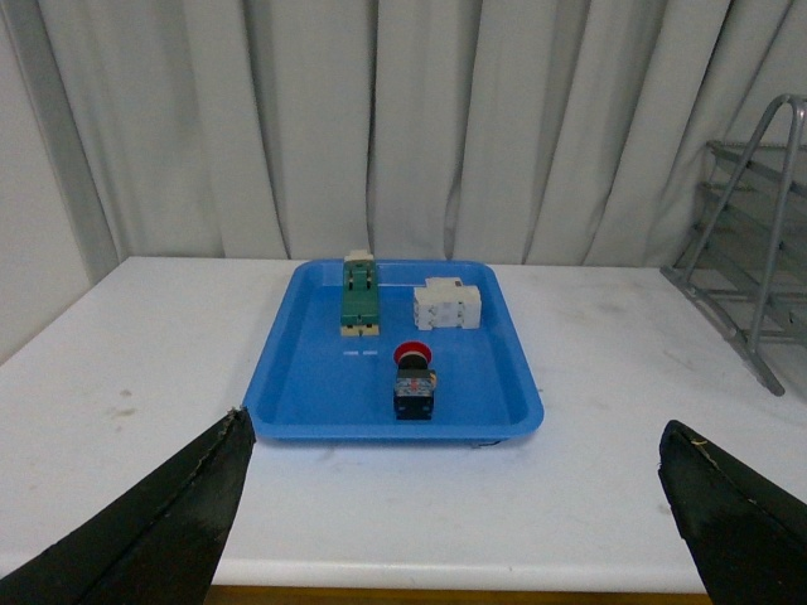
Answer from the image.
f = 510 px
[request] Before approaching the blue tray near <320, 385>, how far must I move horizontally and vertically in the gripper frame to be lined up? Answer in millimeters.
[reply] Left: 93 mm, down: 256 mm
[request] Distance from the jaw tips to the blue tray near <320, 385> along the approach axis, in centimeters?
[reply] About 33.2 cm
